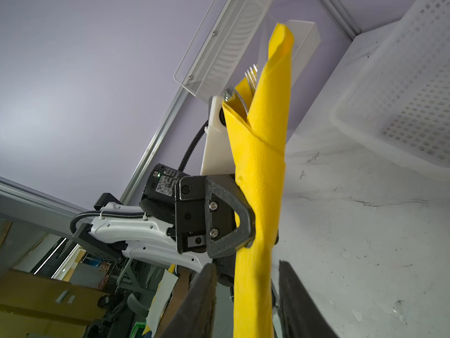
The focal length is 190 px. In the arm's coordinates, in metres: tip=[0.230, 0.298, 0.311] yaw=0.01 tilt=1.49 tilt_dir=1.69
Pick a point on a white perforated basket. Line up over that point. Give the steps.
White perforated basket: pixel (428, 106)
Going straight down, the gripper lands at: (268, 283)
Gap right in the picture ~ 0.194 m
Gap up in the picture ~ 0.284 m
Picture right, in the arm's axes = (cos(yaw), sin(yaw)) = (cos(0.01), sin(0.01)) = (1.000, 0.010)
Picture up, in the arm's axes = (-sin(yaw), cos(yaw)) = (-0.010, 1.000)
Move = gap right * picture right + gap up * picture up = 0.194 * (1.000, 0.010) + 0.284 * (-0.010, 1.000) = (0.191, 0.286) m
Target = tip + move = (0.230, 0.298) + (0.191, 0.286) = (0.421, 0.584) m
Length of the move = sqrt(0.191**2 + 0.286**2) = 0.344 m
Lined up before moving (within 0.02 m)? 0.344 >= 0.02, so no
